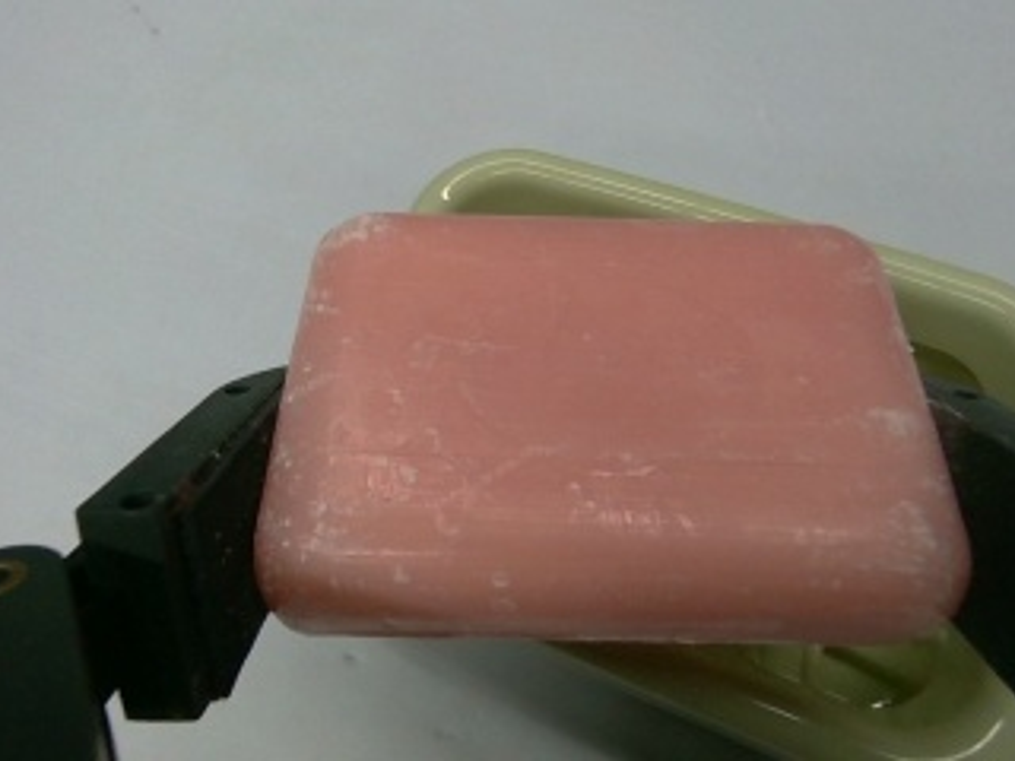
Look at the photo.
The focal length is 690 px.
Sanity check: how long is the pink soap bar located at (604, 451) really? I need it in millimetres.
69
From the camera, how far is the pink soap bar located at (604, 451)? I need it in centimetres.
6.9
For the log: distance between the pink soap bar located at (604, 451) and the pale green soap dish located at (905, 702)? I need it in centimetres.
7.6
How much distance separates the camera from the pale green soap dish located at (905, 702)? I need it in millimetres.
106
